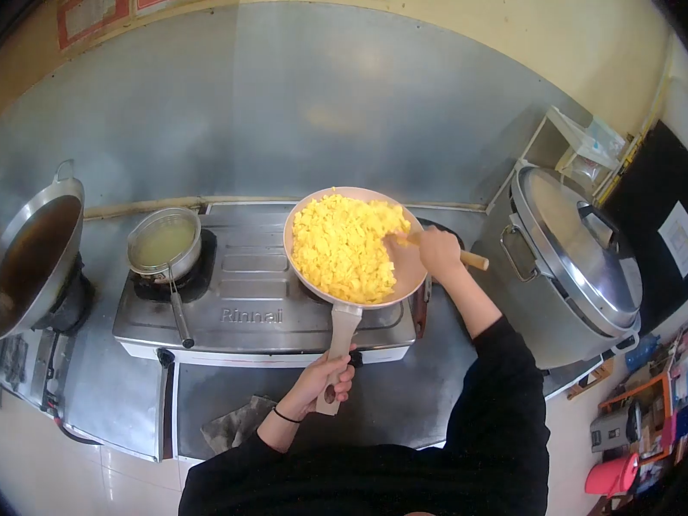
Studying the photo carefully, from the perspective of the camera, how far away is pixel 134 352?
451mm

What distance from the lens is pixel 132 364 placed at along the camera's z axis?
0.475 m

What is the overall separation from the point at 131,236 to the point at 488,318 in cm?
72.9

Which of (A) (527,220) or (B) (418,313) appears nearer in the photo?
(A) (527,220)

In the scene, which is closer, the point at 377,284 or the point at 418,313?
the point at 377,284

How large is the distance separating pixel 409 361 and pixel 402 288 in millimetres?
208

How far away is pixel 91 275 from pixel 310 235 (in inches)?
31.35

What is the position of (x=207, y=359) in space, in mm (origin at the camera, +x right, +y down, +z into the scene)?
(-298, 224, 498)

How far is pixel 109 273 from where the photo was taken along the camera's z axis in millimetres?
620

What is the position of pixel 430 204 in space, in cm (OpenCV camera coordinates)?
(33.1, -20.3, 96.6)

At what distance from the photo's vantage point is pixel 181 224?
0.555 m

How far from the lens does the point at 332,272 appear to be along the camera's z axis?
51.3cm

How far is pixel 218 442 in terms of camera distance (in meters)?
0.414

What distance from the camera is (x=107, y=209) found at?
712 millimetres

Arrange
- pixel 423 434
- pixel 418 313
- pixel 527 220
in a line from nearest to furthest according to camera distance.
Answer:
1. pixel 527 220
2. pixel 423 434
3. pixel 418 313

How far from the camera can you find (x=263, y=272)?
0.587 m

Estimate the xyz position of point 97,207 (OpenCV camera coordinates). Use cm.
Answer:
(-97.1, -19.9, 69.5)

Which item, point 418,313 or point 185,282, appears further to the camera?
point 418,313

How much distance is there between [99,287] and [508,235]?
111.9cm

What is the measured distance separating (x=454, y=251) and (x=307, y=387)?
30.9cm

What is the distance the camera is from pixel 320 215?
0.569m

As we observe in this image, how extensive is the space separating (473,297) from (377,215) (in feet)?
0.939

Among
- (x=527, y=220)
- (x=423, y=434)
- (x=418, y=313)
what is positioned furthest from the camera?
(x=418, y=313)
